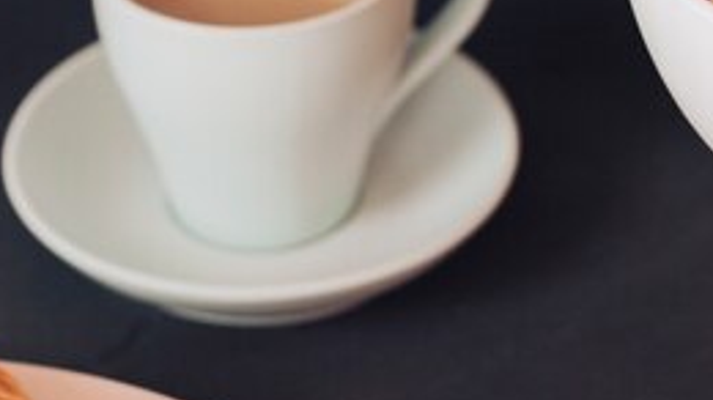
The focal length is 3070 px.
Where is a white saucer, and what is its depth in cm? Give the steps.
Position in the image: (250, 286)
Opposite edges: (9, 198), (503, 198)
Size in the image = 503 - 9 = 494 px
Real size ≈ 14.1 cm
Depth = focal length × real size / size in the image = 3070 × 14.1 / 494 = 87.6 cm
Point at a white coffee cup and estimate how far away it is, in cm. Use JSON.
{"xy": [275, 78], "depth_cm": 84.3}
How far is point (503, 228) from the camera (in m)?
0.879
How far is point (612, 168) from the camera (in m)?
0.901
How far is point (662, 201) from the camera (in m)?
0.886
